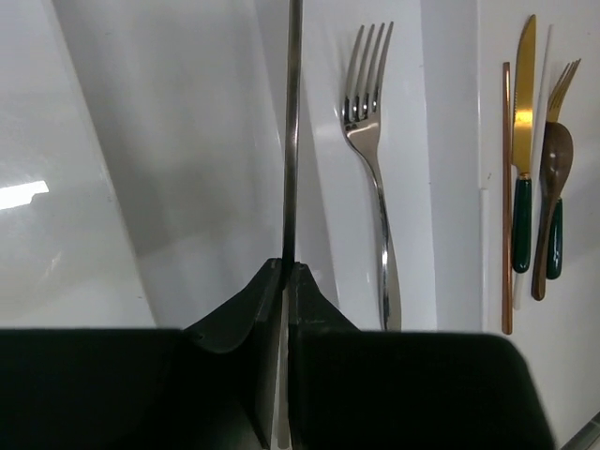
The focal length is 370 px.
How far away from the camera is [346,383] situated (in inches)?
1.21

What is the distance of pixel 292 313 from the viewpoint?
92 mm

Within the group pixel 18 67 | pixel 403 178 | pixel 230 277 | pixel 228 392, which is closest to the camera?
pixel 228 392

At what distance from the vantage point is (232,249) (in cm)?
17.8

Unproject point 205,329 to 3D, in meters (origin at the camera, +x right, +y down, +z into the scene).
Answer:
(-0.020, 0.022, 0.079)

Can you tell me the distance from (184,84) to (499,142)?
23.1cm

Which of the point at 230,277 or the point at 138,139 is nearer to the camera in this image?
the point at 138,139

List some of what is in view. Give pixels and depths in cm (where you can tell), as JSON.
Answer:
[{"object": "thin dark metal chopstick", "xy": [293, 131]}, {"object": "silver fork", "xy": [369, 142], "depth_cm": 20.2}]

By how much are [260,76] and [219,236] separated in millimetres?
76

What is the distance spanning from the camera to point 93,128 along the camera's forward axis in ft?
0.456

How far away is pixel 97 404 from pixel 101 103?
0.138 meters

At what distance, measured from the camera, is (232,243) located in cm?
17.7

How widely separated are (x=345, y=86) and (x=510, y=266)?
22.5cm

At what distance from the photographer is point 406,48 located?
206 mm

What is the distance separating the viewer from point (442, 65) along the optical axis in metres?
0.206

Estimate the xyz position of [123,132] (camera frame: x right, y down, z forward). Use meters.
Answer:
(-0.070, -0.038, 0.144)

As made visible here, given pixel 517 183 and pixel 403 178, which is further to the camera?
pixel 517 183

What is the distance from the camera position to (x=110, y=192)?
146 mm
